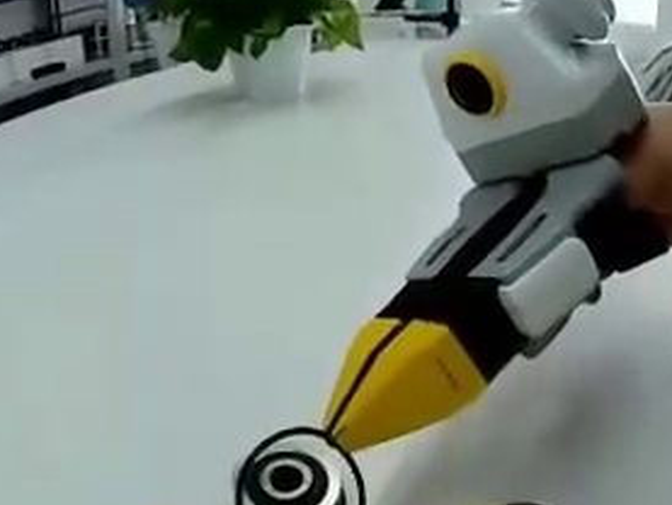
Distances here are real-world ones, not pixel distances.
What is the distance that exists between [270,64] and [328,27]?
116 mm

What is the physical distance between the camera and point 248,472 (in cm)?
18.0

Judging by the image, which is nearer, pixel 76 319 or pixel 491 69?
pixel 491 69

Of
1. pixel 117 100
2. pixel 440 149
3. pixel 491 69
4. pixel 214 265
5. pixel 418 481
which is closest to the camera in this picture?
pixel 491 69

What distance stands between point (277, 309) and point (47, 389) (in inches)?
5.74

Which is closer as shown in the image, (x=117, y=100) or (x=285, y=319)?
(x=285, y=319)

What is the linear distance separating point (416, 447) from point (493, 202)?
111 mm

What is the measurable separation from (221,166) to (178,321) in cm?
28.1

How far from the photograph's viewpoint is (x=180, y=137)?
0.66 m

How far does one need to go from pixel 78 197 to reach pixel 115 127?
30.7cm

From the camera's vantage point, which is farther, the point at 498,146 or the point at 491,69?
the point at 498,146

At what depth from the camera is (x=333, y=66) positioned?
1152mm

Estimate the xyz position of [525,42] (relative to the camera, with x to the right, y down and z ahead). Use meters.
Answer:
(0.067, -0.077, 0.166)

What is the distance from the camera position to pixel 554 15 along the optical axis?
6.62 inches

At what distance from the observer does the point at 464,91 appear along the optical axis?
7.48 inches

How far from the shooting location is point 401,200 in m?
0.45

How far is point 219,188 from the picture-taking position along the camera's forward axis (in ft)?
1.61

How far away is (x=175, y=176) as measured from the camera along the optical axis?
53.1cm

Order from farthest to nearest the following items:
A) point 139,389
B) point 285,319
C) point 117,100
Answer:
point 117,100 → point 285,319 → point 139,389

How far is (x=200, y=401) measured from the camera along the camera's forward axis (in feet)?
0.79

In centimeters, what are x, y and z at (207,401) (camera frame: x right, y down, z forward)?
(-6.4, 7.3, 24.1)

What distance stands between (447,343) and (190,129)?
2.079 ft

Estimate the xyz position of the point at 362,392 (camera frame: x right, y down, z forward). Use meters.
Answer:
(0.008, 0.043, 0.154)
